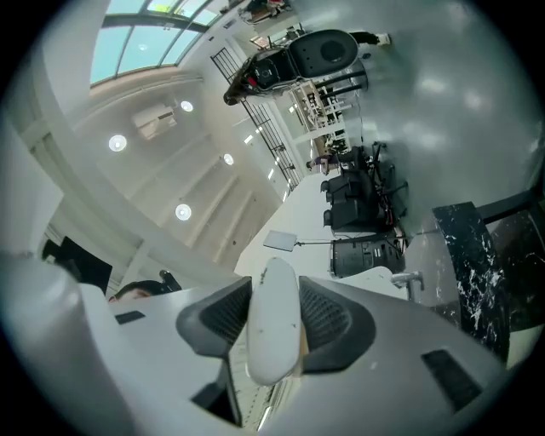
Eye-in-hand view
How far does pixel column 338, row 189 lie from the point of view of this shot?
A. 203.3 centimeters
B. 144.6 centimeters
A.
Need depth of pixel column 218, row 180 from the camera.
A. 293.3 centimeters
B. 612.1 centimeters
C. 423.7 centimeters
B.
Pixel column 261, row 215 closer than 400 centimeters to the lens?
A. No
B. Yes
A.
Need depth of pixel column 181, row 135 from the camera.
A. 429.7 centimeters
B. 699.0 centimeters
A.
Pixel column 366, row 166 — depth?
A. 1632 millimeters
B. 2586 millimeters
A.
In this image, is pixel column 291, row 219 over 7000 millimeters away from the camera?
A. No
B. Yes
A.
